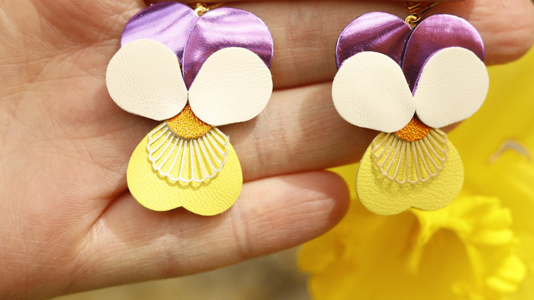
In reality, the pansy flower earring at (190, 101) is 33 mm wide.
Straight-line distance, the pansy flower earring at (190, 101) to the yellow daffodil at (481, 241): 67 mm.
